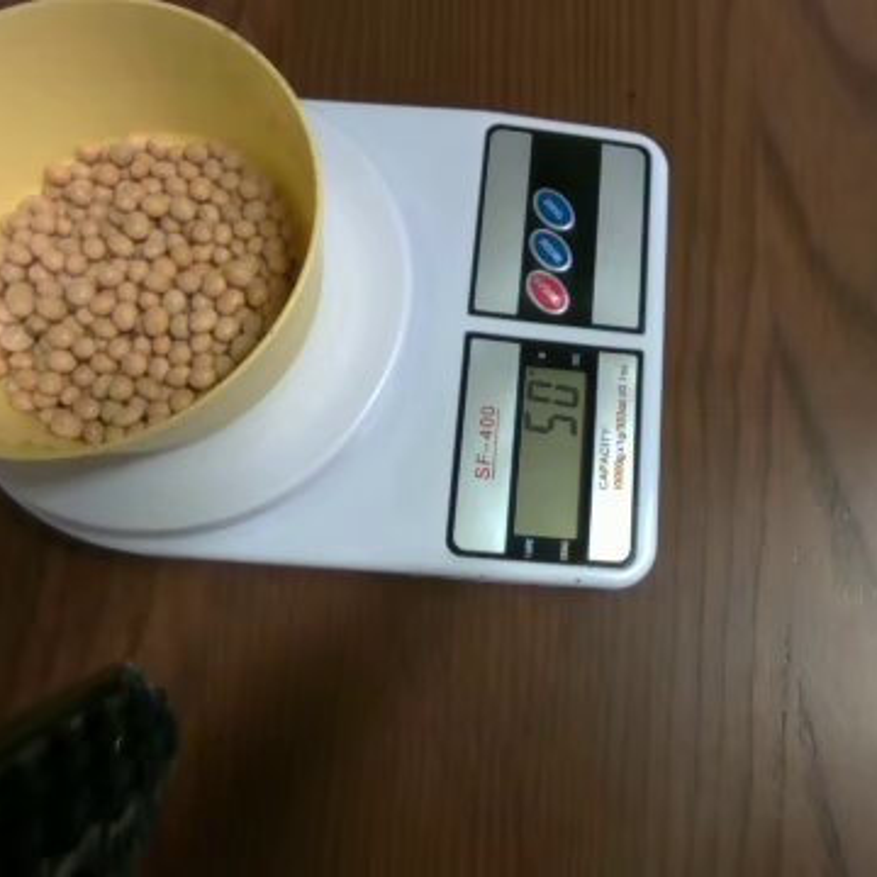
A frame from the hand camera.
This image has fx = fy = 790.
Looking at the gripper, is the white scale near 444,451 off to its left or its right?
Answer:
left
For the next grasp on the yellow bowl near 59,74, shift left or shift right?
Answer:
left
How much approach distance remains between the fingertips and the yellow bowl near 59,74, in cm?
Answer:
16.1 centimeters
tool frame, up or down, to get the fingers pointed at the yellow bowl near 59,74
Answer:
up
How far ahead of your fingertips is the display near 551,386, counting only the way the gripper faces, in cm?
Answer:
15.6 centimeters
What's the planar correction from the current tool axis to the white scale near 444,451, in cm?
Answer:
left by 2.9 centimeters; down by 3.5 centimeters
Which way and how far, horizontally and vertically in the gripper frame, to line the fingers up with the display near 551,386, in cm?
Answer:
right by 0.3 centimeters; down by 2.1 centimeters
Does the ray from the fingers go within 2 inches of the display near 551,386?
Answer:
yes
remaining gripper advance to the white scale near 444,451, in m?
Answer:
0.138 meters
